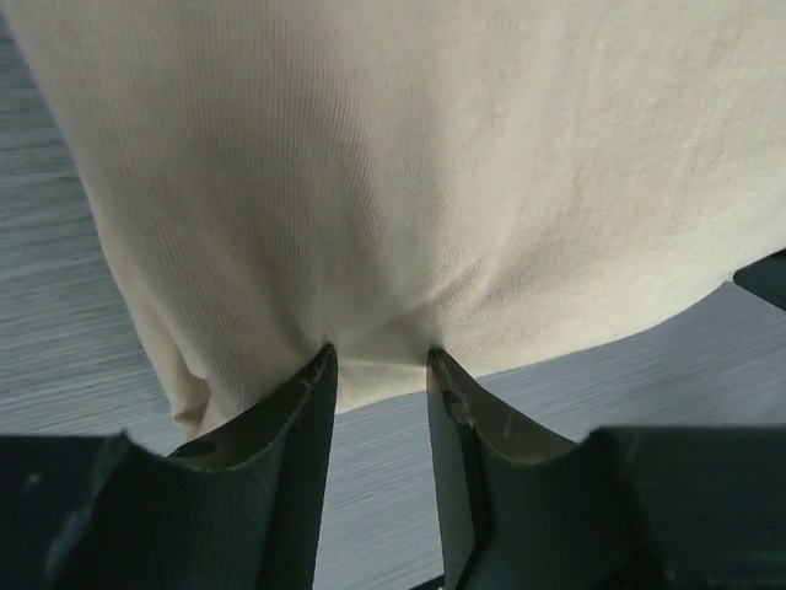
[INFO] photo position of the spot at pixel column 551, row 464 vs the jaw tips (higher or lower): Lower.
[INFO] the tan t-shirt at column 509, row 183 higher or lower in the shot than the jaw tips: Higher.
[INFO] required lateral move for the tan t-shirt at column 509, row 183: Right.
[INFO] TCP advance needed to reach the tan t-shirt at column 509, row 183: 3.2 cm.
